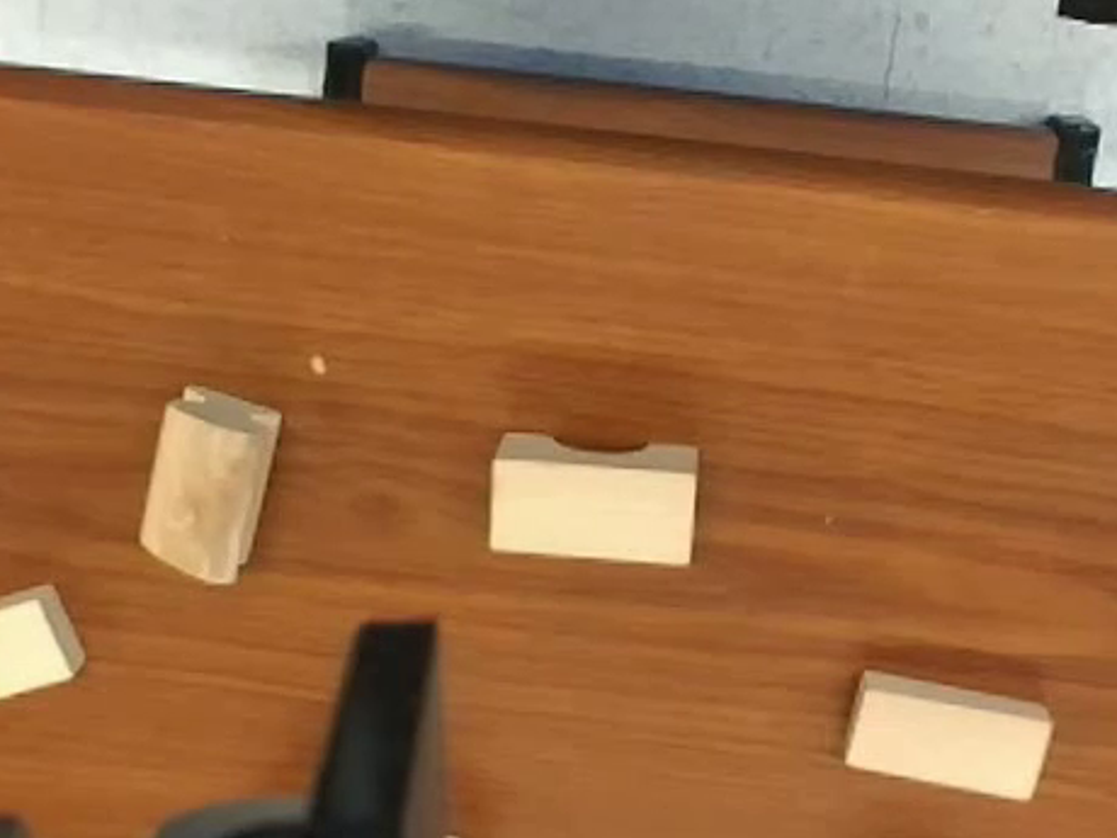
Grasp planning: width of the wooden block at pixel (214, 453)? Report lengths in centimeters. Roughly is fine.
~4cm
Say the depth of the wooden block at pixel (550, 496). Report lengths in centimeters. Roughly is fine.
~54cm
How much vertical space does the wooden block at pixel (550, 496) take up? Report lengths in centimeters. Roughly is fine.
~2cm
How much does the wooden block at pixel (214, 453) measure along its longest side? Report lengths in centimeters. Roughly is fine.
~6cm
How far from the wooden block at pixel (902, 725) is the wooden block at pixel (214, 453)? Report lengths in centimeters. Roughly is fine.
~23cm
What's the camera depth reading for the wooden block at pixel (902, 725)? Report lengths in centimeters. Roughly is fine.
~57cm
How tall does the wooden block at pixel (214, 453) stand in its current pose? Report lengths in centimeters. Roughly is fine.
~3cm
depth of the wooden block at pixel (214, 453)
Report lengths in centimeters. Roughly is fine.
~54cm
